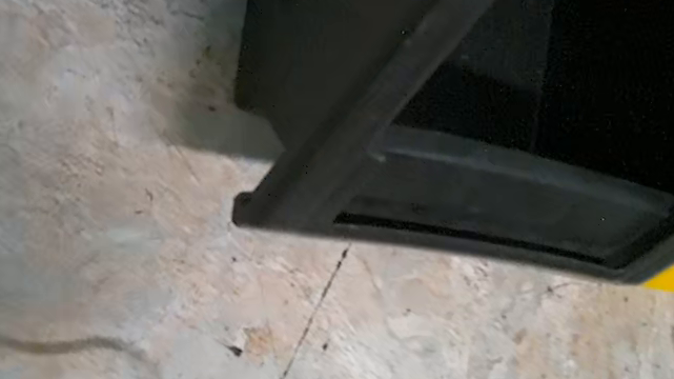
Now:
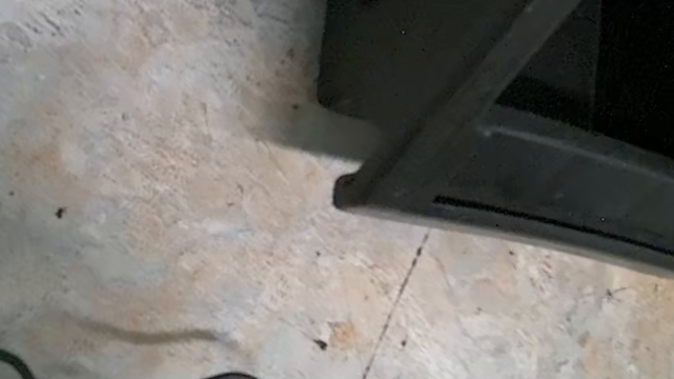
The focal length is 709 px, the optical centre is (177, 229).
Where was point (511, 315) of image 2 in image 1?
[442, 314]
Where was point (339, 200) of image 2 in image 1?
[237, 218]
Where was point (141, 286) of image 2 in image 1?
[40, 299]
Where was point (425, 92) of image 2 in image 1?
[313, 118]
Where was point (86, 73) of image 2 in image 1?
out of view
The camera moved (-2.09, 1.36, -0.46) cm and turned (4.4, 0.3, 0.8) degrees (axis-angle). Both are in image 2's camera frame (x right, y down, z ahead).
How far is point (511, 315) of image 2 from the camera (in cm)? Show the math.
Same point in image 1: (442, 314)
Lens distortion: small
With the camera's turn undone = (442, 314) rotated by (-4.4, -0.3, -0.8) degrees = (442, 366)
Parallax in x = 442 − 511 = -69 px
Pixels from centre = 442 − 177 = 265 px
Depth = (focal length × move right − pixels from centre × move ahead) / parallax = (709 × (-2.09) − 265 × (-0.46)) / (-69) = (-1481.81 − (-121.9)) / (-69) = -1359.91 / (-69) = 19.7 cm
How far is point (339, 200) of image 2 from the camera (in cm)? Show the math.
Same point in image 1: (237, 218)
Lens distortion: small
With the camera's turn undone = (237, 218) rotated by (-4.4, -0.3, -0.8) degrees = (234, 272)
Parallax in x = 234 − 339 = -105 px
Pixels from centre = 234 − 177 = 57 px
Depth = (focal length × move right − pixels from centre × move ahead) / parallax = (709 × (-2.09) − 57 × (-0.46)) / (-105) = (-1481.81 − (-26.22)) / (-105) = -1455.59 / (-105) = 13.9 cm
